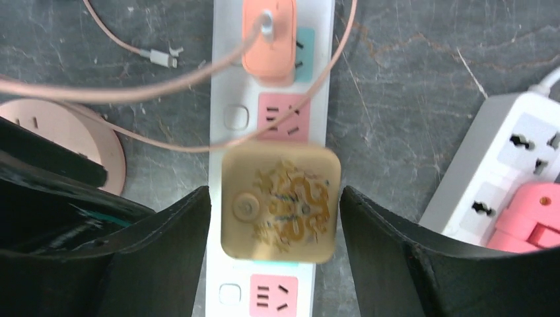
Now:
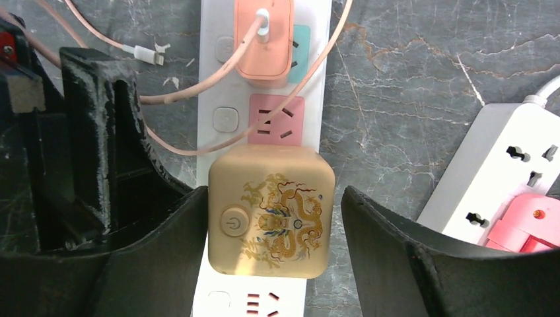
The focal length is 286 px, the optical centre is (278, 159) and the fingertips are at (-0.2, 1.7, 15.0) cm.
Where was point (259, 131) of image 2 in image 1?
[268, 129]
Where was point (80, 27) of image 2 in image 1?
[103, 36]
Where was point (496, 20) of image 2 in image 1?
[495, 14]
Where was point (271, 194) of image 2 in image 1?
[281, 181]
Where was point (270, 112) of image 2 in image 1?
[277, 110]
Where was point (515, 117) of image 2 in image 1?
[517, 106]
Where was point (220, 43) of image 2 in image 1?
[230, 47]
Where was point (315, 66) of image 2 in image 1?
[319, 65]
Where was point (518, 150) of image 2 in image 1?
[521, 139]
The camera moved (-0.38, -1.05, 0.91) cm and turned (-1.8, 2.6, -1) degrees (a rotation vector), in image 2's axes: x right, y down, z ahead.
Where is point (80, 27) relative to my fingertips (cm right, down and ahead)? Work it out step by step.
In image 1: (103, 36)
Lens distortion: small
Corrected for the turn = (103, 36) rotated by (1.8, -2.6, 1) degrees = (84, 18)
Disparity in y = 18 - 27 = -9 px, too small to triangulate
Depth by eye ≈ 19.9 cm
Right of the camera ≈ -13.9 cm
Down from the camera ≈ -9.3 cm
From the fingertips = (right, down, depth) - fingertips = (-13.9, -9.3, 19.9) - (-0.2, 1.7, 15.0) = (-13.7, -11.0, 4.9) cm
Would closing now pinch that exact spot? no
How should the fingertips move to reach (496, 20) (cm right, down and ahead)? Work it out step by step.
In image 1: (495, 14)
Lens distortion: small
Corrected for the turn = (495, 14) rotated by (1.8, -2.6, 1) degrees = (481, 11)
Disparity in x = 481 - 496 = -15 px
Pixels from centre = 481 - 278 = 203 px
Depth = (focal length × move right - pixels from centre × move ahead) / disparity = (286 × (-0.38) - 203 × 0.91) / (-15) = (-108.68 - 184.73) / (-15) = -293.41 / (-15) = 19.6 cm
Right of the camera ≈ 15.1 cm
Down from the camera ≈ -9.7 cm
From the fingertips = (right, down, depth) - fingertips = (15.1, -9.7, 19.6) - (-0.2, 1.7, 15.0) = (15.3, -11.4, 4.6) cm
Would closing now pinch that exact spot? no
